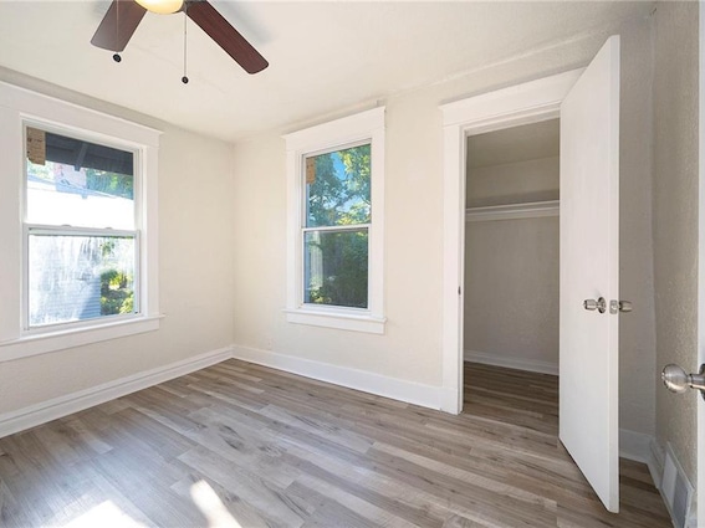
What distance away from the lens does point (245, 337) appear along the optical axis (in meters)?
3.54

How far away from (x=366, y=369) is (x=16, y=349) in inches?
102

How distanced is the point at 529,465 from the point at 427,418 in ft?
2.21

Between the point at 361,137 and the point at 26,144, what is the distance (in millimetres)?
2541

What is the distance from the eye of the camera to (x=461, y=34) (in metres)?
1.92

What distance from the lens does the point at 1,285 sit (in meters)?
2.01

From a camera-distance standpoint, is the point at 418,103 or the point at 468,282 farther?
the point at 468,282

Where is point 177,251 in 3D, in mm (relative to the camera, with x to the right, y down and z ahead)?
(-1795, -127, 3073)

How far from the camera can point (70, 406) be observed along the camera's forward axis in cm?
228

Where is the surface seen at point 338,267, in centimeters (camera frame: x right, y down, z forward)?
(-14, 4, 300)

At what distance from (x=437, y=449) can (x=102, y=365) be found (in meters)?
2.70

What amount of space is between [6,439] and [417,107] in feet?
12.3

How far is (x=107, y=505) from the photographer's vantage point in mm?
1445

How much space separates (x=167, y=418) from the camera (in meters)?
2.22

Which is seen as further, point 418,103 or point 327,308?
point 327,308

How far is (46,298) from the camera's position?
89.2 inches

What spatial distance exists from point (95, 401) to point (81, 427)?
0.38 meters

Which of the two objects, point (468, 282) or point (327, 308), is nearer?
point (327, 308)

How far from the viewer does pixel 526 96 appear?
2116 millimetres

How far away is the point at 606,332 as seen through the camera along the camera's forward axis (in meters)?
1.50

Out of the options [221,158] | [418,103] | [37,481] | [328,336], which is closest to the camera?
[37,481]

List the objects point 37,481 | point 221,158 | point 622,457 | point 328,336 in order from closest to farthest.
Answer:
point 37,481 < point 622,457 < point 328,336 < point 221,158

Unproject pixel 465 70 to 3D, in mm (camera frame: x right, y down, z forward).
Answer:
(812, -1405, 2287)
